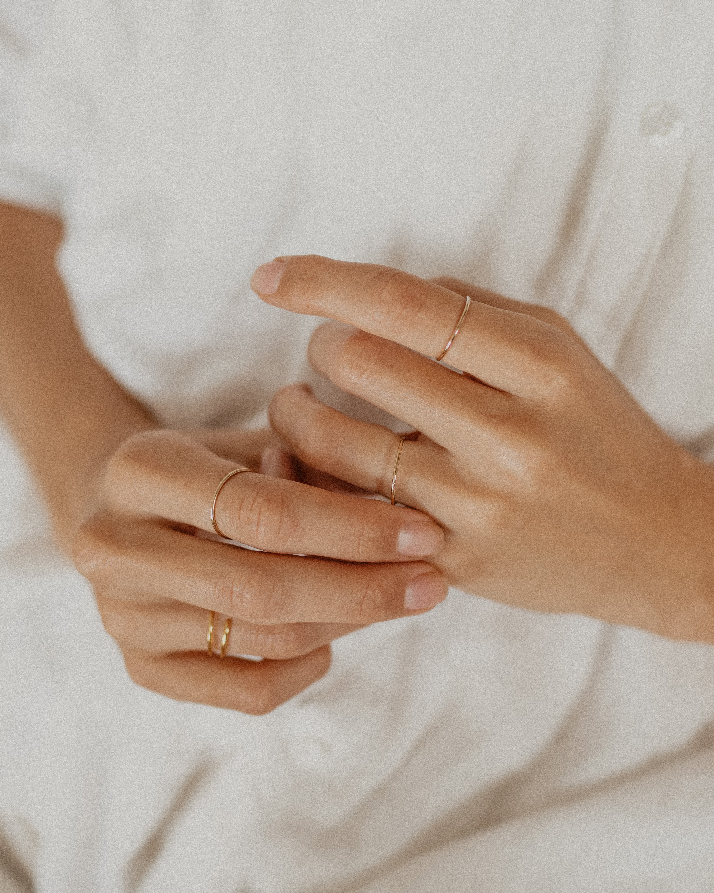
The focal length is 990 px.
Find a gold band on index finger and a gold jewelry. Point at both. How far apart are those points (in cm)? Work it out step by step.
Gold band on index finger: pixel (216, 497), depth ≈ 24.7 cm
Gold jewelry: pixel (396, 466), depth ≈ 25.8 cm
Gap in the image plane ≈ 4.6 cm
Depth gap = 25.8 - 24.7 = 1.1 cm
Straight-line distance = sqrt(gap in the image plane^2 + depth gap^2) = sqrt(4.6^2 + 1.1^2) = 4.7 cm
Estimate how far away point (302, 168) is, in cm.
28.5
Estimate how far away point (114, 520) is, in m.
0.268
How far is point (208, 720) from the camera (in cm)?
31.7
